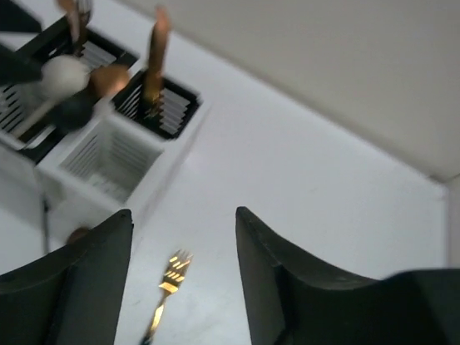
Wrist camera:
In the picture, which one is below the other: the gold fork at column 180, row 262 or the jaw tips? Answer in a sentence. The gold fork at column 180, row 262 appears below the jaw tips in the picture.
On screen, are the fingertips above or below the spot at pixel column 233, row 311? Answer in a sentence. The fingertips appear above the spot at pixel column 233, row 311 in the picture.
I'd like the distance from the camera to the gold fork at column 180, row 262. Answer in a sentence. The depth is 43.7 cm.
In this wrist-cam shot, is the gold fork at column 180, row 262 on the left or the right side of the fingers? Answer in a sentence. I'm going with left.
